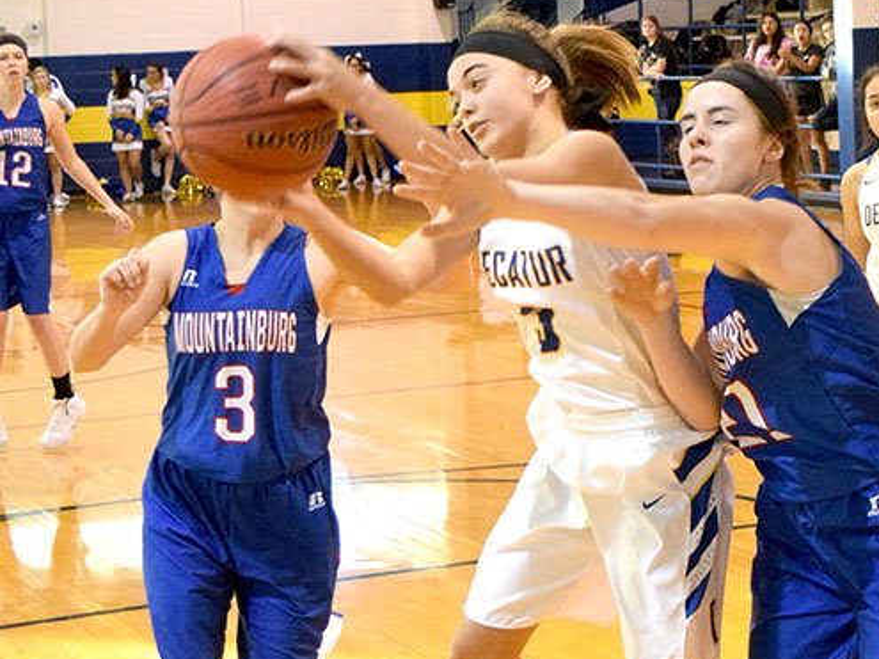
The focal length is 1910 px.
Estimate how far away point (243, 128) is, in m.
2.881
